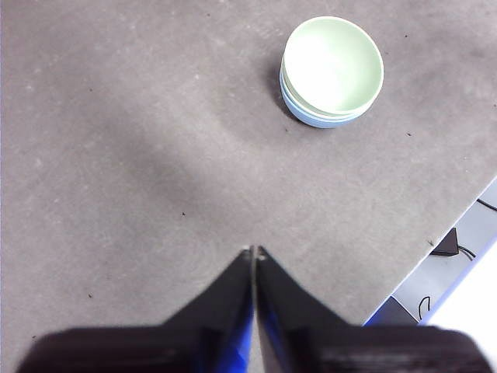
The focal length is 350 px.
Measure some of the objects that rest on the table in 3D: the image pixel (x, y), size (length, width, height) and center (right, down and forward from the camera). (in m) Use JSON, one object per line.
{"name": "blue bowl", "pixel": [306, 117], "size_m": [0.120, 0.033, 0.042], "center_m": [0.087, -0.106, 0.511]}

